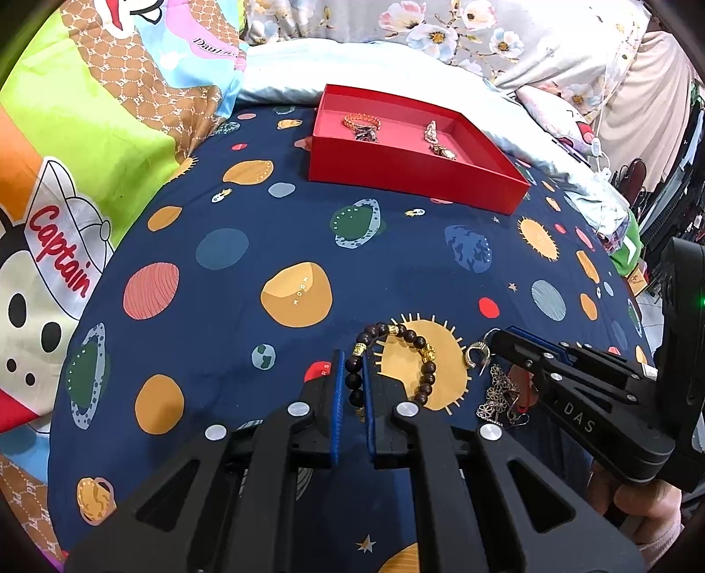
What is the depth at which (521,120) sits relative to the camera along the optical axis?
0.707 metres

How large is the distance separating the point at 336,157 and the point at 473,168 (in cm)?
13.4

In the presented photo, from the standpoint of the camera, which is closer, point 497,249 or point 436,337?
point 436,337

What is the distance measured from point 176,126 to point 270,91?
185mm

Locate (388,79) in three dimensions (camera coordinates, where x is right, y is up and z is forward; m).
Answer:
(0.084, 0.481, 0.490)

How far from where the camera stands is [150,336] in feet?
0.435

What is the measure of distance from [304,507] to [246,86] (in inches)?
20.58

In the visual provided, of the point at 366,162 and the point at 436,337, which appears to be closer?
the point at 436,337

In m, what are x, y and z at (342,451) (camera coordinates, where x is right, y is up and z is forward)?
(-0.006, -0.085, 0.122)

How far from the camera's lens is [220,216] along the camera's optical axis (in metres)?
0.200

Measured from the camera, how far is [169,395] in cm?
11.7

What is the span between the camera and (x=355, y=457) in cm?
12.1

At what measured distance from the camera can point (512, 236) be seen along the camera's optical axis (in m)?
0.259

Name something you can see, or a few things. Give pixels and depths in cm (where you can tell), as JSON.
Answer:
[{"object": "orange bracelet", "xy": [359, 120]}, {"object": "dark bead bracelet", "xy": [396, 352]}, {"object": "red box", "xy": [409, 172], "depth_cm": 23.9}]

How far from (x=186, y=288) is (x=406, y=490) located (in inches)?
7.20

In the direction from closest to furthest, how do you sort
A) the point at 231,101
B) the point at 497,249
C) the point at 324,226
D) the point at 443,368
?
the point at 443,368 → the point at 324,226 → the point at 497,249 → the point at 231,101

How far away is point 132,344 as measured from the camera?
0.126 m

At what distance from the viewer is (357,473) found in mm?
116
